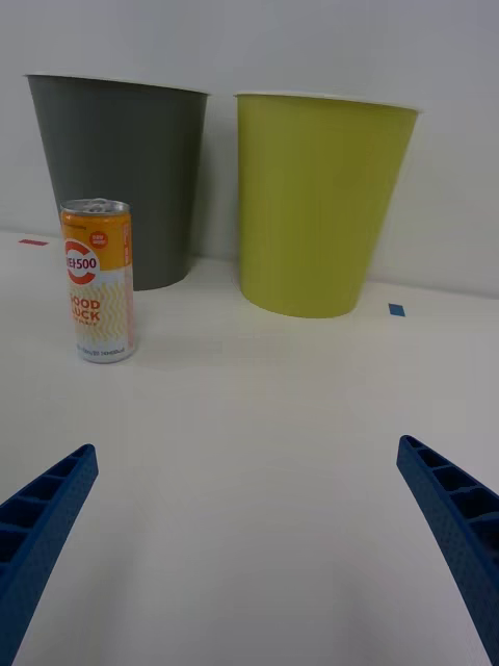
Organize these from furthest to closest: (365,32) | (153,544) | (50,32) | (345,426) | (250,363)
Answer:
(50,32) > (365,32) > (250,363) > (345,426) > (153,544)

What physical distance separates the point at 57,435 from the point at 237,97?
1.224 ft

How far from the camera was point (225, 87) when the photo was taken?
1.767 feet

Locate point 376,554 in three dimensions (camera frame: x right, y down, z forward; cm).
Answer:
(7.2, 12.3, 22.5)

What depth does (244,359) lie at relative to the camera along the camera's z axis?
39.4 cm

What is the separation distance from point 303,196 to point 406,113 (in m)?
0.123

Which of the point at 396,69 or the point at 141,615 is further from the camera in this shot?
the point at 396,69

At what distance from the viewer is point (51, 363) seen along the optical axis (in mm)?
359

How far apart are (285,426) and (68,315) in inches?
10.81

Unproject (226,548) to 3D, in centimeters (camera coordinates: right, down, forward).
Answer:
(-1.2, 11.7, 22.0)

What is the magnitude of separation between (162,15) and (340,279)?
406 mm

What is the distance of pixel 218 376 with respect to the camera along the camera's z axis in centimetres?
36.5

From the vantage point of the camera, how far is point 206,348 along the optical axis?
0.408 m

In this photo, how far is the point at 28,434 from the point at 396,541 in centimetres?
24.8

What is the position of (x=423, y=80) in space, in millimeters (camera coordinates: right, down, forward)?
(217, -313, 499)

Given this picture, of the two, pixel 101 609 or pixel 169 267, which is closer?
pixel 101 609

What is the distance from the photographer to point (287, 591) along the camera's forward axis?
0.664ft

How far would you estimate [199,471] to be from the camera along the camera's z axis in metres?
0.266

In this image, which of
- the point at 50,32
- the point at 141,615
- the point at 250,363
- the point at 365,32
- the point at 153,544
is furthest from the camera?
the point at 50,32

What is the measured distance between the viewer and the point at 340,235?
439 millimetres

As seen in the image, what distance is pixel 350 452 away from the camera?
29.5 centimetres

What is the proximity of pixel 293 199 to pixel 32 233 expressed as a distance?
502 mm
